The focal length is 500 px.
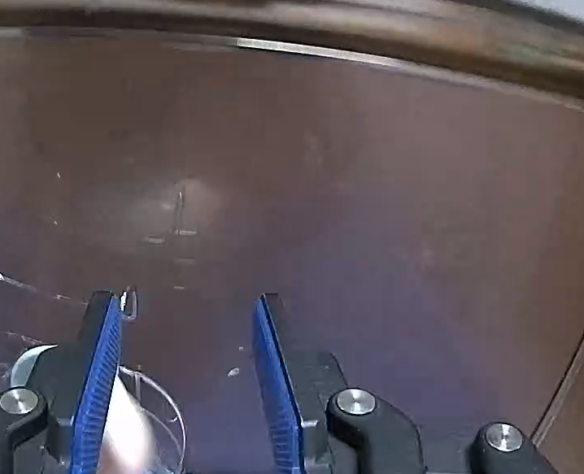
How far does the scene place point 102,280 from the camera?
9.55 inches

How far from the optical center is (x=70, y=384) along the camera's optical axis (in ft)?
0.261

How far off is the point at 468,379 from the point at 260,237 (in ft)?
0.504

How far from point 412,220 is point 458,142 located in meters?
0.042

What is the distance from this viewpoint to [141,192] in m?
0.224

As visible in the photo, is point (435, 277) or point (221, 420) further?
point (221, 420)

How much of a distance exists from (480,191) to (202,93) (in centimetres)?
13.8

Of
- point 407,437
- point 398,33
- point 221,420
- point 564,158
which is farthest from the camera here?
point 221,420

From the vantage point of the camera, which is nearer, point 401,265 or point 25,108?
point 25,108

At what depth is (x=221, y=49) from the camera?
200 millimetres

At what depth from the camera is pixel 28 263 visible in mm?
238

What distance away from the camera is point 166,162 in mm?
219

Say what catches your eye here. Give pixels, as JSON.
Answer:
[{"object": "white spoon", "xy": [121, 461]}]

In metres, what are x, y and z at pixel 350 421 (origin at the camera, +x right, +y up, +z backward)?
(0.011, -0.030, -0.078)

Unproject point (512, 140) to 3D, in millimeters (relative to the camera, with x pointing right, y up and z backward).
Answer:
(107, 42, -221)

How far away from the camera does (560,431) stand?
0.999ft

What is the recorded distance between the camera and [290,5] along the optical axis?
0.193m

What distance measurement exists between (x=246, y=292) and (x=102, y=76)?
0.406 ft
